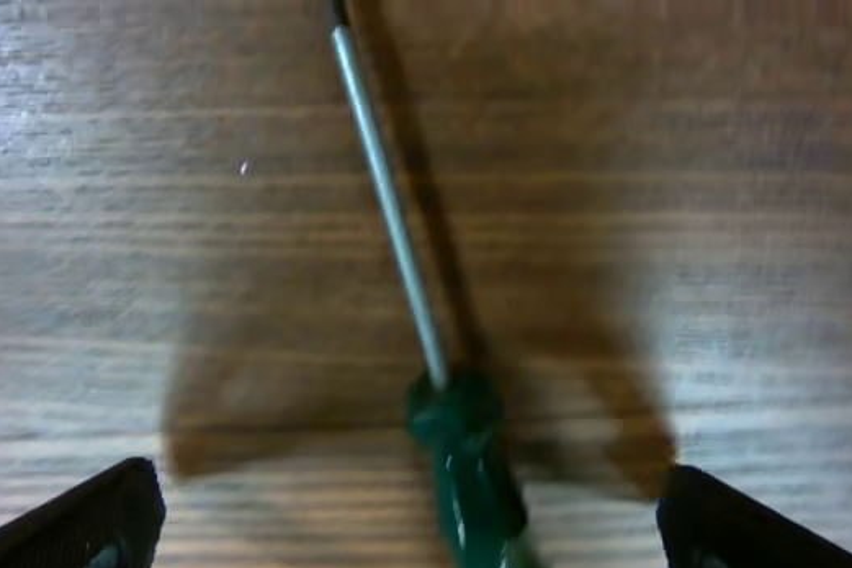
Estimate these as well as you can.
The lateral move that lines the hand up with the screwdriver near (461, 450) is 1cm right.
